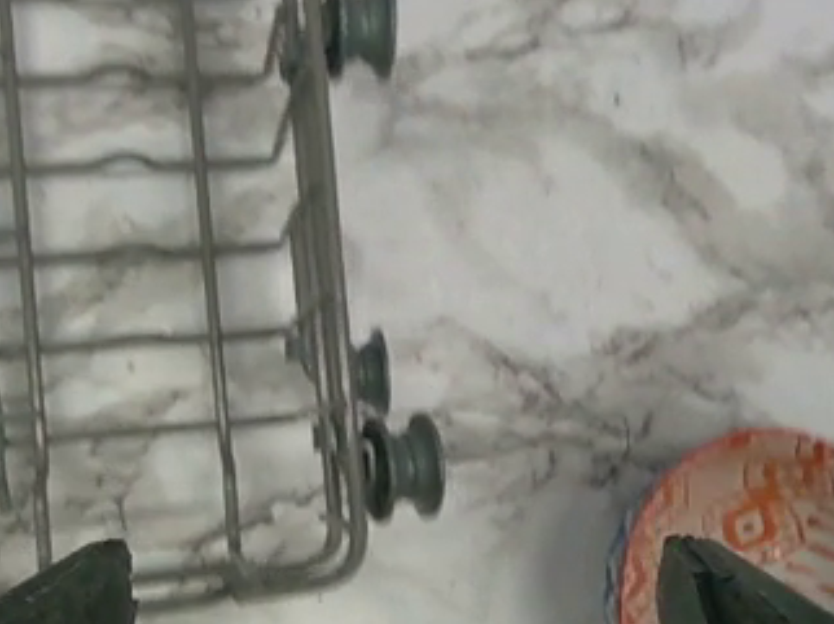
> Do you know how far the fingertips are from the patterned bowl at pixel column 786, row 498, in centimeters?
I'd put it at 28 cm.
